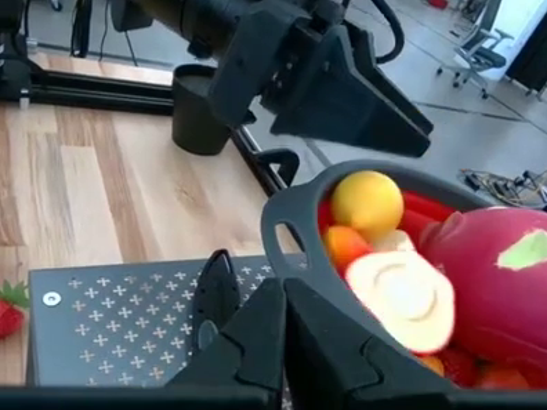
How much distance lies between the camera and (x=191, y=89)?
2.012 ft

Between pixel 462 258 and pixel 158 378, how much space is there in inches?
6.74

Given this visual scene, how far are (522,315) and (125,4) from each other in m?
0.28

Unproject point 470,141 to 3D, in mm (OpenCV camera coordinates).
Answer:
(1706, -550, 4052)

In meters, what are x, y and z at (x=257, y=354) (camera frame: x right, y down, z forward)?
(-0.002, 0.022, 0.067)

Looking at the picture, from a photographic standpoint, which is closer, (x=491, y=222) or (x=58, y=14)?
(x=491, y=222)

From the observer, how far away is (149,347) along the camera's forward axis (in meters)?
0.23

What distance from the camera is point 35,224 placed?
0.45m

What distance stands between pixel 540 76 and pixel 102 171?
5377mm

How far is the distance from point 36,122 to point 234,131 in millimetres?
298

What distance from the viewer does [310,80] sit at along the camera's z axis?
21.9 centimetres

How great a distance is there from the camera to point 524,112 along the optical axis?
5.00m

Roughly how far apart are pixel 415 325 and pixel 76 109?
599mm

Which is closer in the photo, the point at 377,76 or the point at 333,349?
the point at 333,349

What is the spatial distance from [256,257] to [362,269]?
0.359 ft

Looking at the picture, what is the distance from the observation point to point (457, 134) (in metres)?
4.13

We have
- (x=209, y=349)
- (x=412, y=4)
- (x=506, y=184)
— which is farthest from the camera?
(x=412, y=4)

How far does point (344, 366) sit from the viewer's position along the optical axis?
0.06m

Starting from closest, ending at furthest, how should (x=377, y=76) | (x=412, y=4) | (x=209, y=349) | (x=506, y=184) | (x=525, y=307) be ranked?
(x=209, y=349)
(x=525, y=307)
(x=377, y=76)
(x=506, y=184)
(x=412, y=4)

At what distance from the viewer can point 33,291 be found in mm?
232

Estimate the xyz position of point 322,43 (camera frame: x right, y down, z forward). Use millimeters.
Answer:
(22, -74, 209)

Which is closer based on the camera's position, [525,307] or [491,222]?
[525,307]

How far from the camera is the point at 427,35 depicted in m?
5.47
